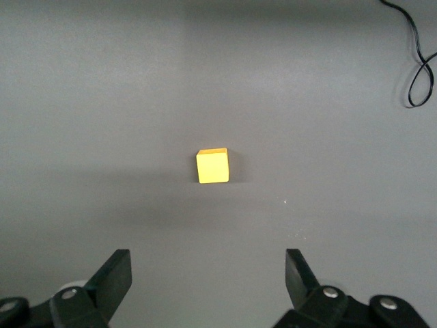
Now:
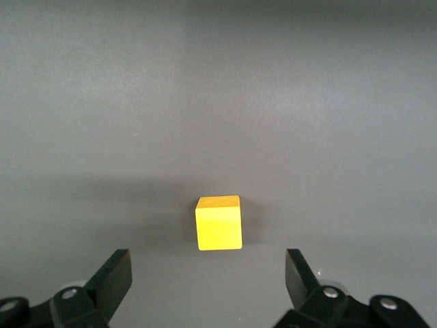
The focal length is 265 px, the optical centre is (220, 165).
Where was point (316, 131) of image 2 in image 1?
[279, 101]
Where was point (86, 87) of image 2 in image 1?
[116, 74]
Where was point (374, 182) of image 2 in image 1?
[321, 136]
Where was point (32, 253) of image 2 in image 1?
[83, 194]
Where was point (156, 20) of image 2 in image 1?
[164, 24]
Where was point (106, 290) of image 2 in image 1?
on the gripper
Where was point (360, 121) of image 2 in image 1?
[310, 93]
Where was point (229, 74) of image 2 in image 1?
[216, 62]
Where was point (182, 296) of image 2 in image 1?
[189, 221]
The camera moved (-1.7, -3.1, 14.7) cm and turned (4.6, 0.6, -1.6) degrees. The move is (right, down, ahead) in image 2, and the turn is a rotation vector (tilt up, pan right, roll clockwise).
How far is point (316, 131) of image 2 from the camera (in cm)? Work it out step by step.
Match in image 1: (279, 101)
Lens distortion: small
Without the rotation = (279, 101) rotated by (-4.6, -0.6, 1.6) degrees = (277, 125)
Shift in x = 277 - 316 = -39 px
Pixels from centre = 277 - 220 = 57 px
Depth = (focal length * move right - pixels from centre * move ahead) / shift = (265 * (-1.7) - 57 * 14.7) / (-39) = (-450.5 - 837.9) / (-39) = -1288.4 / (-39) = 33.0 cm
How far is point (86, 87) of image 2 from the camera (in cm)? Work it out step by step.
Match in image 1: (116, 74)
Lens distortion: small
Without the rotation = (116, 74) rotated by (-4.6, -0.6, 1.6) degrees = (118, 94)
Shift in x = 118 - 86 = 32 px
Pixels from centre = 118 - 220 = -102 px
Depth = (focal length * move right - pixels from centre * move ahead) / shift = (265 * (-1.7) - (-102) * 14.7) / 32 = (-450.5 - (-1499.4)) / 32 = 1048.9 / 32 = 32.8 cm
